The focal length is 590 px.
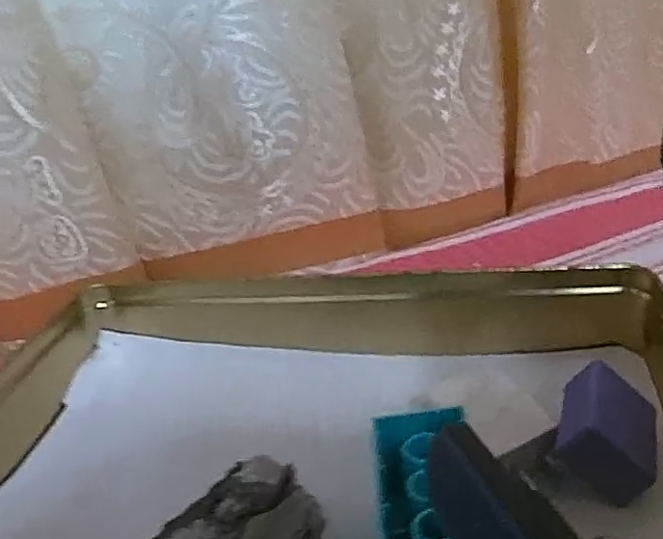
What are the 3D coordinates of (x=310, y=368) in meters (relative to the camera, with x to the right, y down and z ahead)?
(-0.009, 0.048, 0.284)

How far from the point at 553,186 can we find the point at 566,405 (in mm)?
281

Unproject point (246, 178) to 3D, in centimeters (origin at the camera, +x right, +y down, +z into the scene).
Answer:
(-5.1, -5.5, 35.1)

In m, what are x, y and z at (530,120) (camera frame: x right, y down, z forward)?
(0.149, -0.105, 0.404)

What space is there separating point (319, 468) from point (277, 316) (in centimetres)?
8.6

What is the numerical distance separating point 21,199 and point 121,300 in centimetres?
8.3

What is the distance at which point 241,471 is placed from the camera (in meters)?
0.19

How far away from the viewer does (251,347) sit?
0.980ft

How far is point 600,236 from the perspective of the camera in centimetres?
39.2

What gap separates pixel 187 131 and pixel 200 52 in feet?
0.16

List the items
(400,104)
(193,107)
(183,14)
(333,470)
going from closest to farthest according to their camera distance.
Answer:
(333,470), (183,14), (193,107), (400,104)

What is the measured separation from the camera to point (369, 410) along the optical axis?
0.26m

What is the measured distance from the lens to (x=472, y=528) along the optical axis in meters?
0.09

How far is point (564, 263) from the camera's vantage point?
0.37m

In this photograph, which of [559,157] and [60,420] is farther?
[559,157]

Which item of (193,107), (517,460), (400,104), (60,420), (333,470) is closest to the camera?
(517,460)

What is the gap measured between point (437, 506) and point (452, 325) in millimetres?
174

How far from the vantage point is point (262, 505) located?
0.17 metres

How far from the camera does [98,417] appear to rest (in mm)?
262

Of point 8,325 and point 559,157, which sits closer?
point 8,325

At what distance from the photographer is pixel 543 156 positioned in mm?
426

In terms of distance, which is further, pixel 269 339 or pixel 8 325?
pixel 8 325

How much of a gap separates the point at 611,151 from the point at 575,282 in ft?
0.88
